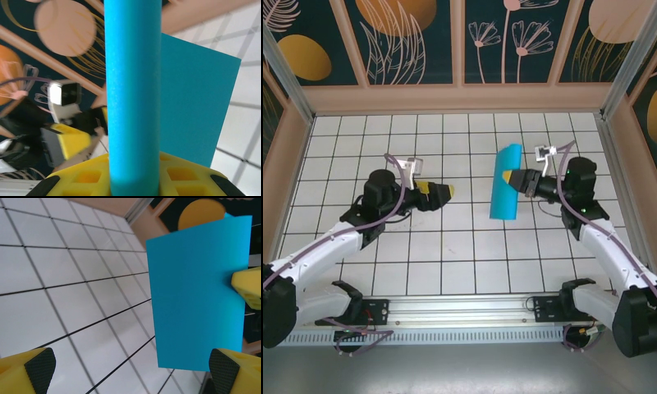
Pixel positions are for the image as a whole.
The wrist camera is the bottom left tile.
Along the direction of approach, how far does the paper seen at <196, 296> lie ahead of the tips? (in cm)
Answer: ~12 centimetres
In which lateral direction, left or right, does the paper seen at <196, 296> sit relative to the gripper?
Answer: Right
